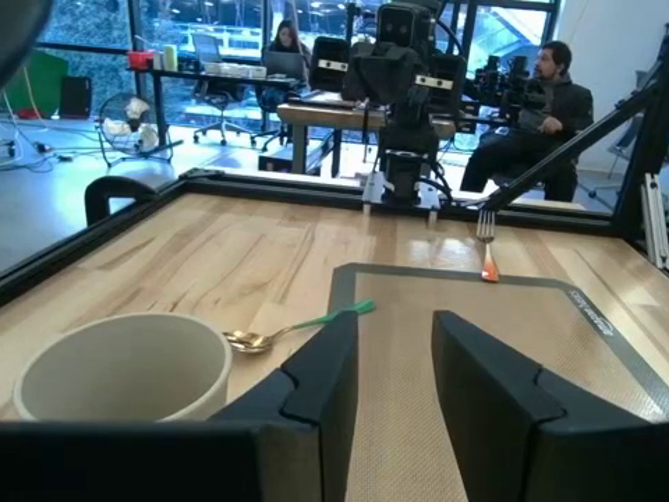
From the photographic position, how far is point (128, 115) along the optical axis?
4475 mm

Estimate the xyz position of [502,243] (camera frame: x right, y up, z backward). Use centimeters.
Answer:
(25.1, 1.1, -66.1)

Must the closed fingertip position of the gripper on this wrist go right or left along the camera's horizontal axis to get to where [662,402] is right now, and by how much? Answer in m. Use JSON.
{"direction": "right", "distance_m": 0.254}

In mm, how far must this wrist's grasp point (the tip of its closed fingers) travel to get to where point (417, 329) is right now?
339

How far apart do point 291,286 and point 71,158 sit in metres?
4.56

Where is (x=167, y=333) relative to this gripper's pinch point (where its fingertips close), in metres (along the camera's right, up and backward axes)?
(-0.102, -0.023, -0.129)

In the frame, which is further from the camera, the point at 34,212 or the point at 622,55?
the point at 622,55

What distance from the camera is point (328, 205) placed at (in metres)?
0.77

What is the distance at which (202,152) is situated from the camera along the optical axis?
437.3cm

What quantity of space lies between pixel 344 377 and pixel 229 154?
14.668 feet

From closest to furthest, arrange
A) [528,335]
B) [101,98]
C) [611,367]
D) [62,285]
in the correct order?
[611,367]
[528,335]
[62,285]
[101,98]

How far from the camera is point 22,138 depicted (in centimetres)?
434.0

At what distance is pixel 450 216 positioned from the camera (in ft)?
2.44

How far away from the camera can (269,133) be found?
4.46 metres

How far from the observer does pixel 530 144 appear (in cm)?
217.0

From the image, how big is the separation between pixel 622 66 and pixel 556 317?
408.5cm

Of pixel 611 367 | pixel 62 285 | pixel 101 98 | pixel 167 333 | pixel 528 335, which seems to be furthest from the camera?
pixel 101 98

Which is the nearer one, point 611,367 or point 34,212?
point 611,367

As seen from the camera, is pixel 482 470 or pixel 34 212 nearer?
pixel 482 470

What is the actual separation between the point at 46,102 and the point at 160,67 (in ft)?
4.18

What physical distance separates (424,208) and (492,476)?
67.4cm

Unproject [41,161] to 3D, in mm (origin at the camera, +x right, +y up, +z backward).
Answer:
(-2527, 775, -3999)

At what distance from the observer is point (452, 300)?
49.4 centimetres

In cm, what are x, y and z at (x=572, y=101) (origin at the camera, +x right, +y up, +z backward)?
(112.5, 71.0, -207.6)

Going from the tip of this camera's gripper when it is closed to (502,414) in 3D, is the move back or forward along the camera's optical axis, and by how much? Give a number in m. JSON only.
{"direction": "back", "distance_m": 0.042}

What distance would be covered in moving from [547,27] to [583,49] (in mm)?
399

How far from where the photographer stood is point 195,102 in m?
4.53
